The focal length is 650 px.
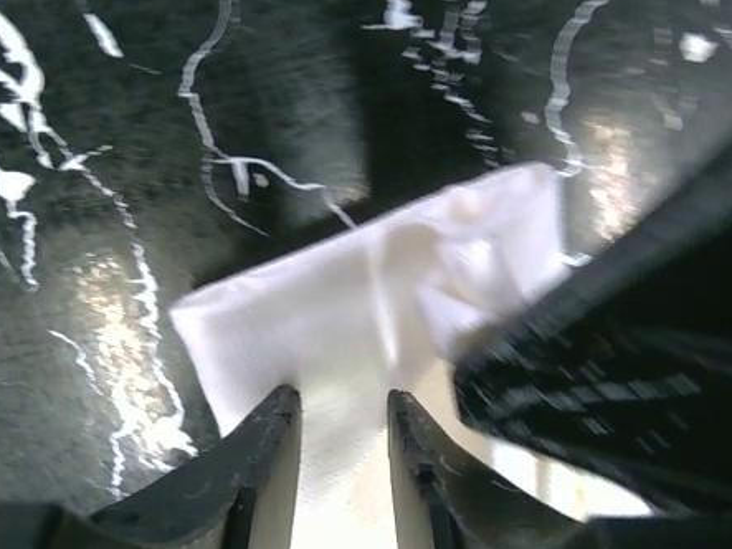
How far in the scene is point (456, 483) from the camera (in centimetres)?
8.9

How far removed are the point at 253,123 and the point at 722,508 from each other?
121 millimetres

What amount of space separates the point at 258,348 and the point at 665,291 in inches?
4.14

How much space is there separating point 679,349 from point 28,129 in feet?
0.459

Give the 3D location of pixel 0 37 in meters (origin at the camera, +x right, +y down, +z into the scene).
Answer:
(-0.080, -0.052, 0.142)

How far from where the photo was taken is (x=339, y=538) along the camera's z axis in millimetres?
169

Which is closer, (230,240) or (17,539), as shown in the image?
(17,539)

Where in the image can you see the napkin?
(367, 293)

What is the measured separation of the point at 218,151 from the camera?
0.153 m

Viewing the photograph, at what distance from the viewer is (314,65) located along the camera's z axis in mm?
153

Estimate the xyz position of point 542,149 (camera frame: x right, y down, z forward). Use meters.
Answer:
(0.044, -0.031, 0.165)

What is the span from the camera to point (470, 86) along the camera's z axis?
16.0cm

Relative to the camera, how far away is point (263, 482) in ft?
0.292

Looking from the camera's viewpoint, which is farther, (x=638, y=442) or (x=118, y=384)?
(x=118, y=384)

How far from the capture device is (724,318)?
2.60 inches

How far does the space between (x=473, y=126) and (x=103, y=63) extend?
8.7 cm

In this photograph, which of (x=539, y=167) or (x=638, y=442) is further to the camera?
(x=539, y=167)

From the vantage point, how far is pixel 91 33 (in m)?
0.145
